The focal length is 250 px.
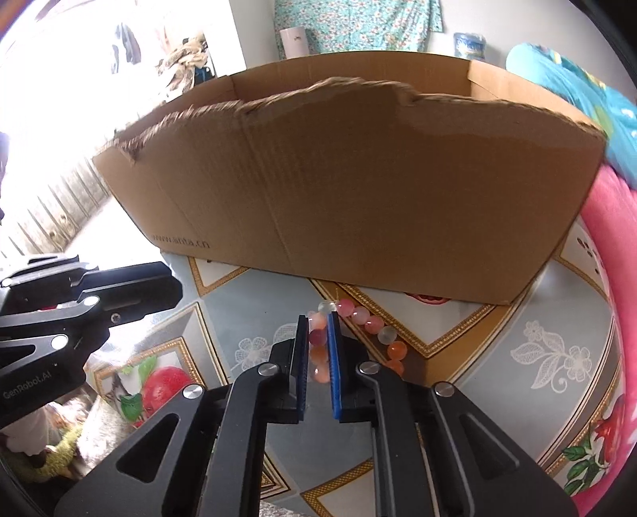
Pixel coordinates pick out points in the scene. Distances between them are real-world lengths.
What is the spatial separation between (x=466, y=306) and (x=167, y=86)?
7.330 feet

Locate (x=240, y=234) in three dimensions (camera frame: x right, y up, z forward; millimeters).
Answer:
(-44, 17, 139)

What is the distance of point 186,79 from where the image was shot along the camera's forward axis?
51.94 inches

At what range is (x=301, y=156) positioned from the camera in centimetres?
8.4

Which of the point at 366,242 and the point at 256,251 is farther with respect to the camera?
the point at 256,251

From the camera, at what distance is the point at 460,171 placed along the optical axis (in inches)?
2.68

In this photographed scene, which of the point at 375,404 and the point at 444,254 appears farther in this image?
the point at 444,254

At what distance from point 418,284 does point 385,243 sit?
1.46 inches

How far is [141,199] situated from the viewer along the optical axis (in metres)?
0.136

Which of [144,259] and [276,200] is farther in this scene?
[144,259]

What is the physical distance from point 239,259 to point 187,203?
0.056 m

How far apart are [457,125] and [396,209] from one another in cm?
4.2

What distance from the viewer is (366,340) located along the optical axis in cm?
12.7

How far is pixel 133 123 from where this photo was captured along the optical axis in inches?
5.53

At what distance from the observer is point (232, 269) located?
177mm

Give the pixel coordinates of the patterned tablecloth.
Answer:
[537, 358]

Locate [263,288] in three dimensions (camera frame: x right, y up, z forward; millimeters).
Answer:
(-35, -17, 162)

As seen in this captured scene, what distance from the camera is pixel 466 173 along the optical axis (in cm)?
6.7

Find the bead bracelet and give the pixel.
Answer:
[368, 324]
